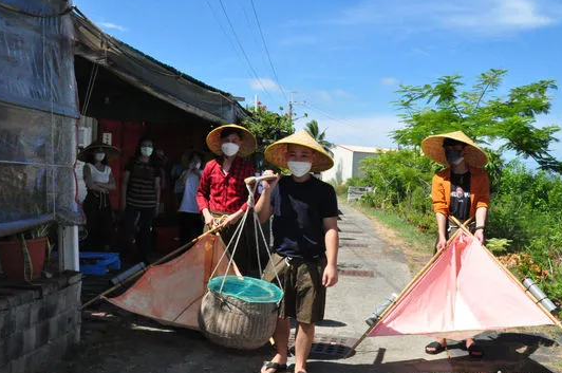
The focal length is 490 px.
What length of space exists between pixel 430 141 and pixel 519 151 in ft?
21.8

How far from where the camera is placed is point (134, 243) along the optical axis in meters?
7.41

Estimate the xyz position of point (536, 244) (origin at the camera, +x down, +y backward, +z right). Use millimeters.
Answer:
(1019, -8566, 4476)

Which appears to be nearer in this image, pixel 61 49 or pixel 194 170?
pixel 61 49

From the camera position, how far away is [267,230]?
7629mm

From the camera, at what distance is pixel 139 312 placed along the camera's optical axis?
174 inches

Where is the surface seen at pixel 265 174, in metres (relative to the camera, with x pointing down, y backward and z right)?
(-0.09, -3.78, -0.12)

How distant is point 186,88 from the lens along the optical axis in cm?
681

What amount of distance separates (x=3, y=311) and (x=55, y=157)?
1.18m

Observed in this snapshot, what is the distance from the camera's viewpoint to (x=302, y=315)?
3746 millimetres

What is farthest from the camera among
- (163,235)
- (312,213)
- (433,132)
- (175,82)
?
(433,132)

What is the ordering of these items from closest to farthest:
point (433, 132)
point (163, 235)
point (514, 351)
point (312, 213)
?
point (312, 213), point (514, 351), point (163, 235), point (433, 132)

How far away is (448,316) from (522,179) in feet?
28.8

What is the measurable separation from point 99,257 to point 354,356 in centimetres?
380

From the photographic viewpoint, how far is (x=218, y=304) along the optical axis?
12.0 feet

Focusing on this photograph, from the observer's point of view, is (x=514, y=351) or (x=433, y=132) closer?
(x=514, y=351)

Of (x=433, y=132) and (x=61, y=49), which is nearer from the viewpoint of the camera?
(x=61, y=49)

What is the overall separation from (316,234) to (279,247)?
33 cm

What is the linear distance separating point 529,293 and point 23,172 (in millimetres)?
3985

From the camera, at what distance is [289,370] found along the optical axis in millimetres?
3983

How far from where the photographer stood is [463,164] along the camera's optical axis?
4666 millimetres

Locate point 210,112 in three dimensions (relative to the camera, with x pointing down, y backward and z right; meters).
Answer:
(-1.09, -7.33, -1.04)

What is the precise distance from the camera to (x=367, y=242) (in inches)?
510
